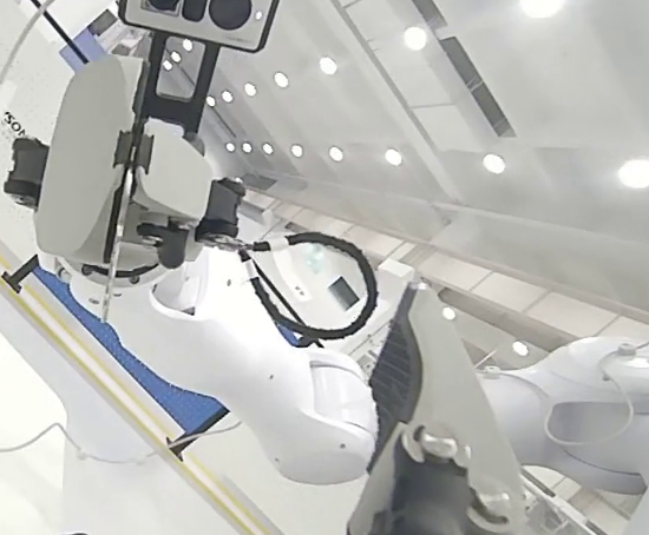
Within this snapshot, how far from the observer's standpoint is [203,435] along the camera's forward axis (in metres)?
3.52

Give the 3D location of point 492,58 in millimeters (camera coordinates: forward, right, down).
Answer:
(7049, 1829, -2345)

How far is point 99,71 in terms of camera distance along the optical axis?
0.16 meters

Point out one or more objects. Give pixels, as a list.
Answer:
- thin pale metal strip (116, 268)

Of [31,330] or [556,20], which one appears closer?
[31,330]

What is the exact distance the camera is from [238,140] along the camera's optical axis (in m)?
8.17

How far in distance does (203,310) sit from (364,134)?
817.6 cm

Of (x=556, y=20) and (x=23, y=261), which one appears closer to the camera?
(x=23, y=261)

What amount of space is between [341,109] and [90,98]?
8279mm

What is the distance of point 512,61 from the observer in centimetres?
696.1

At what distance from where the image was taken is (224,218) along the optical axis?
8.75 inches

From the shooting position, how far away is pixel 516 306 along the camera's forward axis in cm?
819.1

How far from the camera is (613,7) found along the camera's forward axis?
20.093ft

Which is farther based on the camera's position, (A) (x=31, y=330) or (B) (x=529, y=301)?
(B) (x=529, y=301)

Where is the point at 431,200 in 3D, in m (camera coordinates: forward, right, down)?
(8.620, 1.433, -0.929)

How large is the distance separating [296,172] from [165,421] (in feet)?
18.65

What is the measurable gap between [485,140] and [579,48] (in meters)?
1.57

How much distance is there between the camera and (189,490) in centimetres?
348.2
